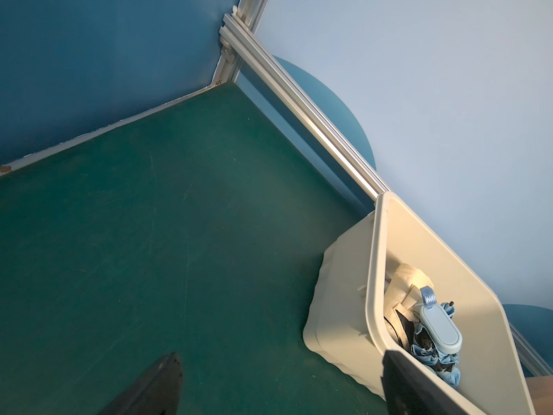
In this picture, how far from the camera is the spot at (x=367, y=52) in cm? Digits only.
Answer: 37.1
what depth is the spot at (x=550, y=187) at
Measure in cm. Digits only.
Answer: 35.1
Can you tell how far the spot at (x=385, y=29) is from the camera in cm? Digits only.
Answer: 34.8
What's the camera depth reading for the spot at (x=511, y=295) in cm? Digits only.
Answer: 46.0
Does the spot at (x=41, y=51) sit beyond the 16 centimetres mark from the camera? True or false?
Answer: true
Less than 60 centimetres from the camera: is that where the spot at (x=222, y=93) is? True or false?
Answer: true
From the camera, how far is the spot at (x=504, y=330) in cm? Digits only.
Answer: 32.2
